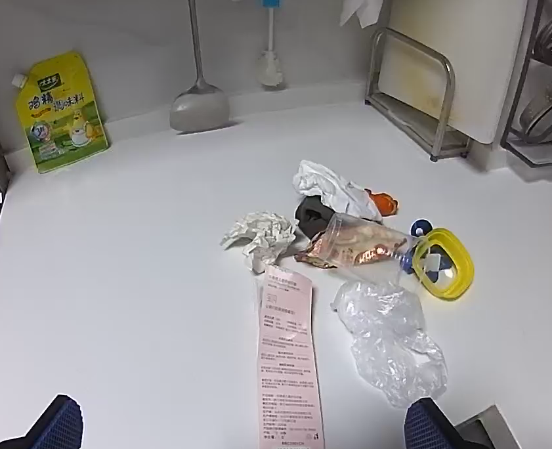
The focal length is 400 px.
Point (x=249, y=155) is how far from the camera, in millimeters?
595 mm
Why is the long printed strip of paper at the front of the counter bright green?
It isn't green; the long printed strip is pale pink.
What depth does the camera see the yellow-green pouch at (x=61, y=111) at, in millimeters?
550 mm
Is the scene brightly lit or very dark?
Brightly lit
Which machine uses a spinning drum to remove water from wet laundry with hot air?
A tumble dryer
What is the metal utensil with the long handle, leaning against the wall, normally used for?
It is normally used for stirring and turning food while cooking.
